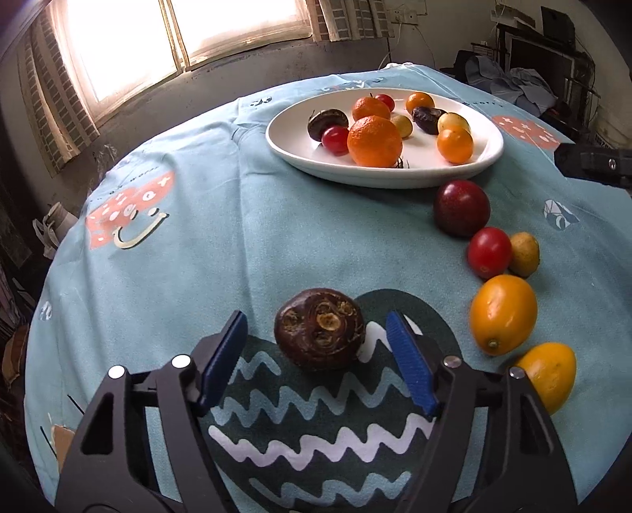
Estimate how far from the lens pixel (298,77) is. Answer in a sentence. The distance between the lens and pixel (298,77) is 86.7 centimetres.
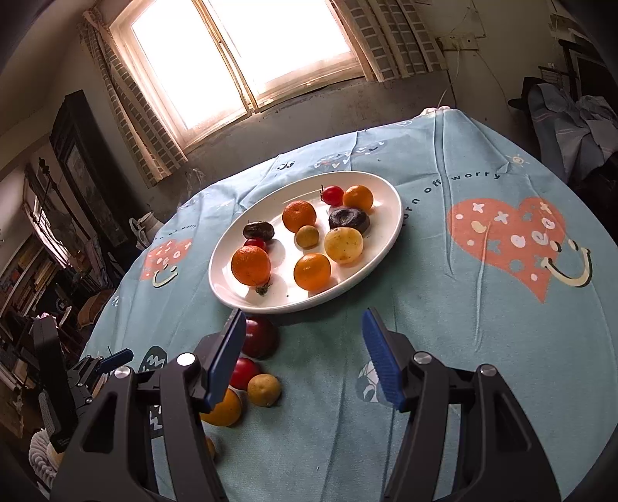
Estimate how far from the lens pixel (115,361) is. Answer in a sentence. The distance between the lens and pixel (115,361) is 20.7 centimetres.
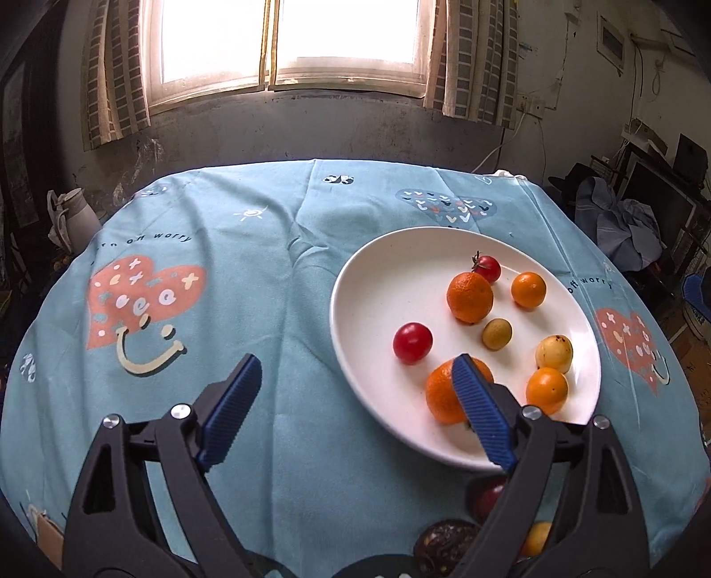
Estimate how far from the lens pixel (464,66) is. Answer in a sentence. The distance between the lens and pixel (464,66) is 56.4 centimetres.
